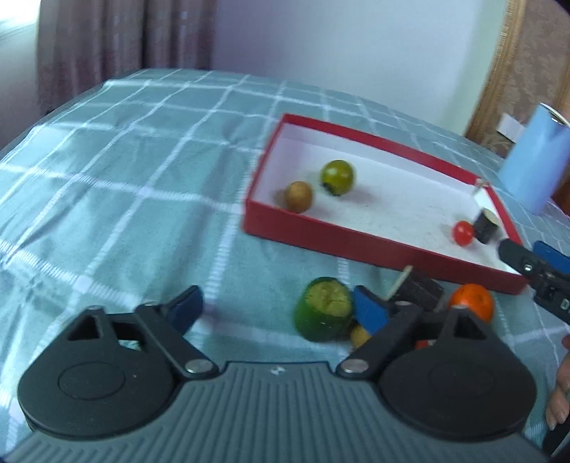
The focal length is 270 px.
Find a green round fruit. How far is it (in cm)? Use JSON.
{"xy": [337, 177], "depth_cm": 24.4}
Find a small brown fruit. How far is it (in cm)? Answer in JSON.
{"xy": [298, 197], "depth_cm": 22.0}
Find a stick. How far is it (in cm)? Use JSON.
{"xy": [419, 287], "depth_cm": 16.0}
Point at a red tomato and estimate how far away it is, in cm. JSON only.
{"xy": [463, 232], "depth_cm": 23.8}
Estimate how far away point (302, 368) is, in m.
0.061
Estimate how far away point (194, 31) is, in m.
0.956
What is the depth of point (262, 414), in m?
0.045
